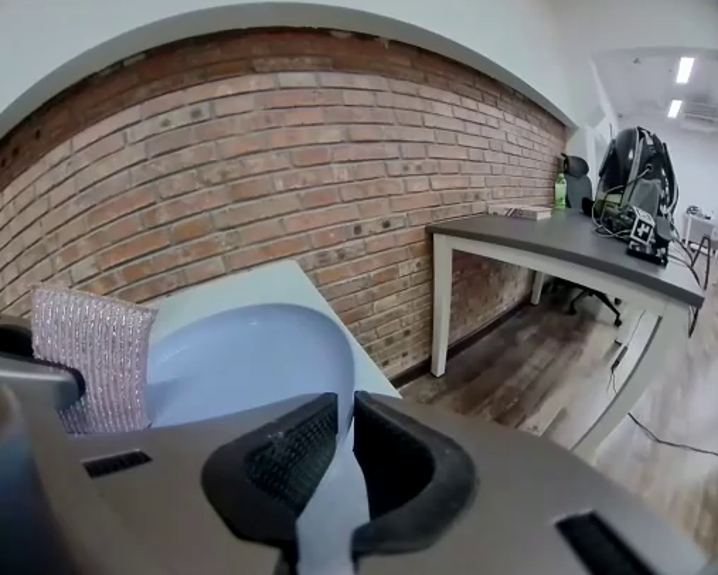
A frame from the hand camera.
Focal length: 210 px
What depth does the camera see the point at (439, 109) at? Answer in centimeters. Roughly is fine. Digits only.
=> 67
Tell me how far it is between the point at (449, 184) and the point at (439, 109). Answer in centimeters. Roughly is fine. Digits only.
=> 31
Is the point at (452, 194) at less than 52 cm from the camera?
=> no
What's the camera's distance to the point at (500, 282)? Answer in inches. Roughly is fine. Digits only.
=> 47
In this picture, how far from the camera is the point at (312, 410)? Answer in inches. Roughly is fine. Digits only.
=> 3
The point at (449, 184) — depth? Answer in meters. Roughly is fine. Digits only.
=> 0.79
